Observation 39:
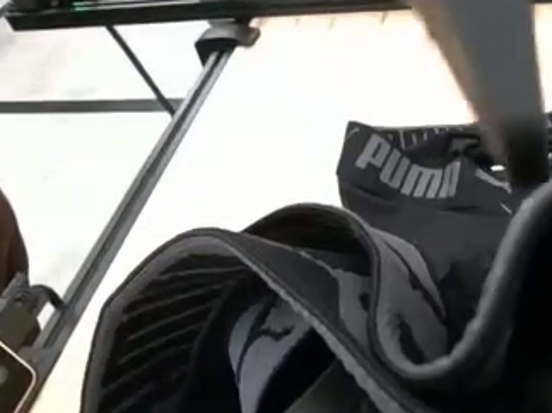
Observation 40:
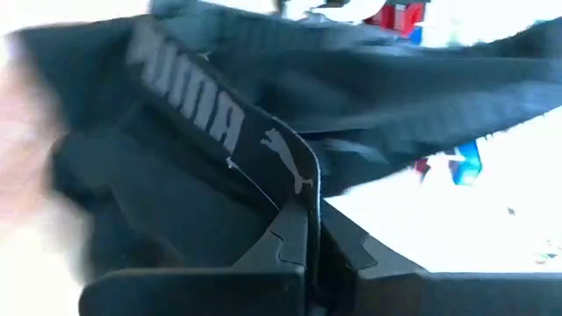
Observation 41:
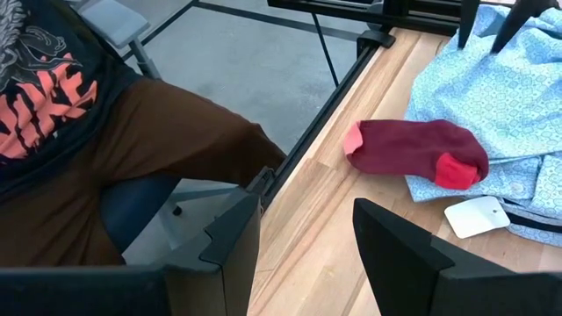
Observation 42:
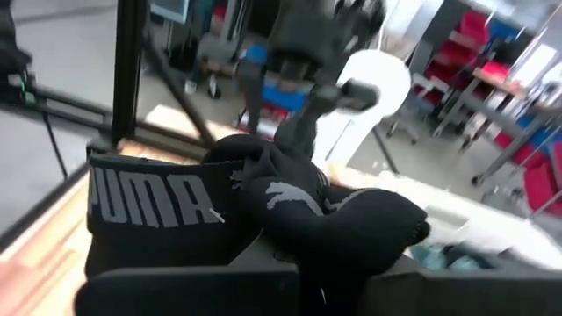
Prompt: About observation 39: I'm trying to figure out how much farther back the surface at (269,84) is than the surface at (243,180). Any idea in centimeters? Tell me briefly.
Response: Close to 8.4 centimeters.

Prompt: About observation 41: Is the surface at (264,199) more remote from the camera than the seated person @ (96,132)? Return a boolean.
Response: false

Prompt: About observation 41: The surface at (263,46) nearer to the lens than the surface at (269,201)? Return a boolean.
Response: false

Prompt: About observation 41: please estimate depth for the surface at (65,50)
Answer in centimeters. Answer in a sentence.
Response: I'd say 55.7 centimeters.

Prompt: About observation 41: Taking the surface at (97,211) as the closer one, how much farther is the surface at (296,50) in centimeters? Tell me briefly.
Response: 103.7 centimeters, approximately.

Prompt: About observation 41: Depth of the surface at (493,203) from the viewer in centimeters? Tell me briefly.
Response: Looks like 28.3 centimeters.

